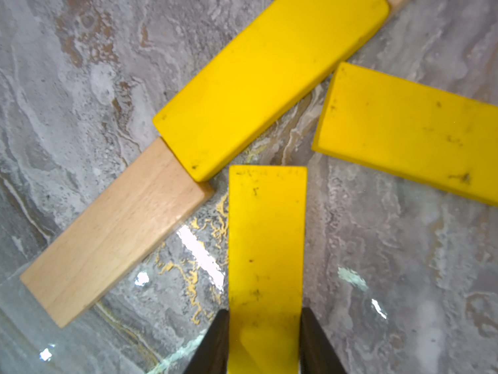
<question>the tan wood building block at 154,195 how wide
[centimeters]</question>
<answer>approx. 3.0 cm</answer>
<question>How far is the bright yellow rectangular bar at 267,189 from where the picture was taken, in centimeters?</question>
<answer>approx. 8.5 cm</answer>
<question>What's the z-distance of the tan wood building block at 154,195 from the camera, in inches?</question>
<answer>approx. 3.6 in</answer>
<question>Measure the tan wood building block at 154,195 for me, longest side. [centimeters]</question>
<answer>approx. 8.7 cm</answer>
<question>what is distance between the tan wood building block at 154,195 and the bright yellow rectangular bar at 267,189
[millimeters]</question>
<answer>approx. 46 mm</answer>
